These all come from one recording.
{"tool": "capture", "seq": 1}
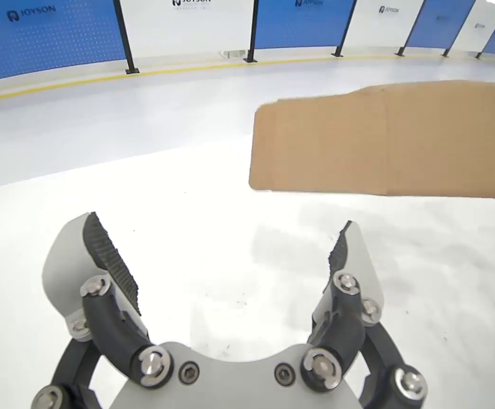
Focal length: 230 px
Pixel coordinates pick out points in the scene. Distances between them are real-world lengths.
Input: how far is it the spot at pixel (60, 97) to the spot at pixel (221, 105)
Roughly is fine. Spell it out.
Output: one hundred forty-seven centimetres
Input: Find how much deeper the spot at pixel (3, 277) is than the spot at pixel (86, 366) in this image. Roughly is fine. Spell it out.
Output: nineteen centimetres
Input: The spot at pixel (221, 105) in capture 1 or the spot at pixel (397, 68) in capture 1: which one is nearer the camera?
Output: the spot at pixel (221, 105) in capture 1
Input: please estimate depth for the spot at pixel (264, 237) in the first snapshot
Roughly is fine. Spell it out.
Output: thirty-five centimetres
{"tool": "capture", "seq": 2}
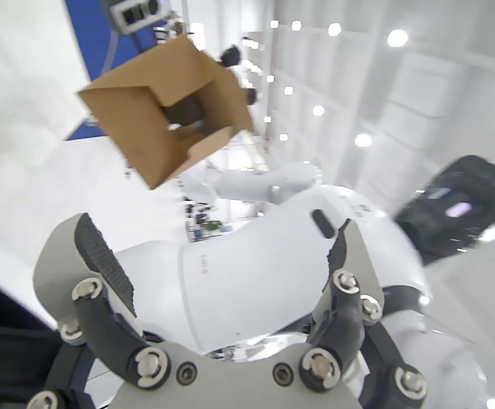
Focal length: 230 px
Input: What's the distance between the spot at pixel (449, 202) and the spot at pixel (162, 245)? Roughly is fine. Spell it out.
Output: fifty-eight centimetres
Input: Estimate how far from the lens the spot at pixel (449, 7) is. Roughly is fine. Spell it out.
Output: three hundred forty-two centimetres
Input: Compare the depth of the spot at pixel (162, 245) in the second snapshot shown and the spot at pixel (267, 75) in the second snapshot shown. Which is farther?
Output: the spot at pixel (267, 75) in the second snapshot shown
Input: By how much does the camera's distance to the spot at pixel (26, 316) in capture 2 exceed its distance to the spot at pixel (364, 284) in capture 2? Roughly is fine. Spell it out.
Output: forty-nine centimetres
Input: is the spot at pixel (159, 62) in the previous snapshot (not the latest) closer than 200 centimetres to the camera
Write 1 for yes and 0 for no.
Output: 0
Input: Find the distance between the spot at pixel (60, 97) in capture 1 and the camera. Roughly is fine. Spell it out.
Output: one hundred ninety-three centimetres
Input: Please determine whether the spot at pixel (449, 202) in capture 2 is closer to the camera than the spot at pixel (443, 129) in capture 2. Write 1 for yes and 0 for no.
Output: 1
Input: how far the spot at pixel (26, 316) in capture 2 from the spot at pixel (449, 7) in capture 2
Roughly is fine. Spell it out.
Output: five hundred eighty-nine centimetres
